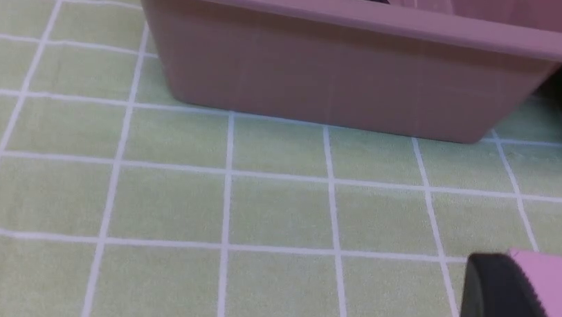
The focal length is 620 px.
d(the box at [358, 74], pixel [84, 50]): 153 millimetres
